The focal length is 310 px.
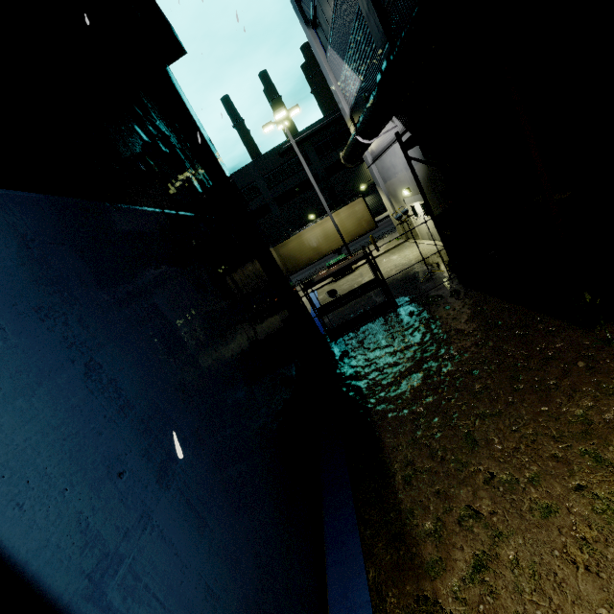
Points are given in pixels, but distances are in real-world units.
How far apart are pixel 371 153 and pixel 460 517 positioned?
18113mm

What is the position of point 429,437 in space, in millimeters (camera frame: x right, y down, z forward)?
(1941, 2078, 4871)

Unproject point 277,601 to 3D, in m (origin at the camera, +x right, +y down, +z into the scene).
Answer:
(-0.26, 2.61, 2.73)

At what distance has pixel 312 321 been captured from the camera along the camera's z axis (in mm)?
10203

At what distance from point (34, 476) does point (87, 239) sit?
6.63 ft

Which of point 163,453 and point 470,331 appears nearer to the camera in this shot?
point 163,453

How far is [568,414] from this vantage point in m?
4.05

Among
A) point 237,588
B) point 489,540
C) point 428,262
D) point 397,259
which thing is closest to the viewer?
point 237,588

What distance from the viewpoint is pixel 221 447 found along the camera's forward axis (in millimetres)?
3078

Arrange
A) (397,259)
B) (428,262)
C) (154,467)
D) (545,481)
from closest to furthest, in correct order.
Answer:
(154,467) → (545,481) → (428,262) → (397,259)

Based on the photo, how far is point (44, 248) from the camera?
2.29 meters

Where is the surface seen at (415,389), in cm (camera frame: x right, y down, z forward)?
(216, 163, 610)

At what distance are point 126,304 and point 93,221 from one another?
93 centimetres

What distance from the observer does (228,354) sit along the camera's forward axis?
4305mm

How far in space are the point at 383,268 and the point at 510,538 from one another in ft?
45.6

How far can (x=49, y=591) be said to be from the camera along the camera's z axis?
138 centimetres

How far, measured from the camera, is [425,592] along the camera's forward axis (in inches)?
124

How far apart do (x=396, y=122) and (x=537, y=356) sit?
36.9 ft

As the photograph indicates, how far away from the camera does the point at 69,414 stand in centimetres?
185

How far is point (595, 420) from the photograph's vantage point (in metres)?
3.81

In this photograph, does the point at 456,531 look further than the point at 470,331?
No

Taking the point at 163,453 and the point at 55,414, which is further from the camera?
the point at 163,453

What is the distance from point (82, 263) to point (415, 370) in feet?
20.1
